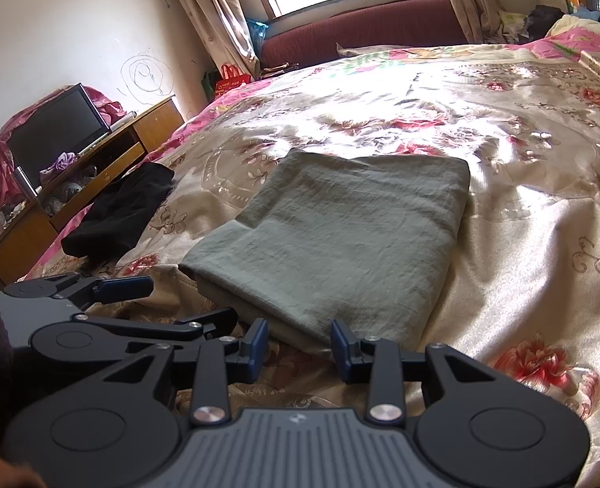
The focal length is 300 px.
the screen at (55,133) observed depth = 1180 millimeters
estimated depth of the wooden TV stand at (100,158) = 1267 millimeters
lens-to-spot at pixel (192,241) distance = 387 millimeters
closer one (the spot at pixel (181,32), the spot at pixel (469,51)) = The spot at pixel (469,51)
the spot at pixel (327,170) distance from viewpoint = 305 millimeters
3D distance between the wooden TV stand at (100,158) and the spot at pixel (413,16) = 2186 millimeters
